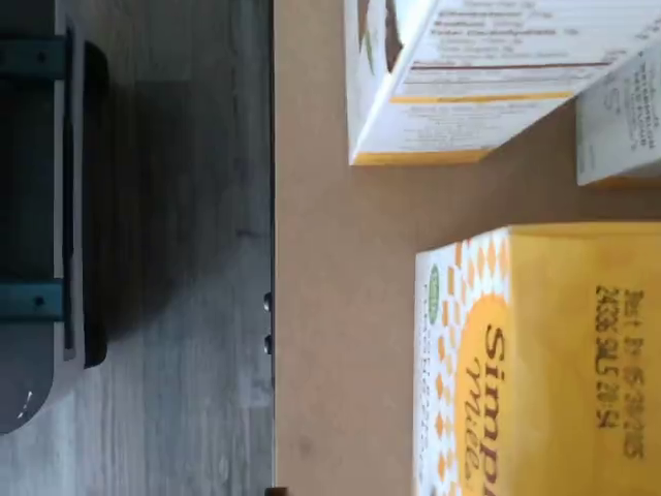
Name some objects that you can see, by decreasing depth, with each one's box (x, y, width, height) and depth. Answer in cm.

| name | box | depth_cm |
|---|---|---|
| white cardboard box | [576, 43, 85, 142] | 22.0 |
| white cardboard box | [345, 0, 316, 165] | 14.5 |
| yellow cracker box | [413, 223, 248, 273] | 11.7 |

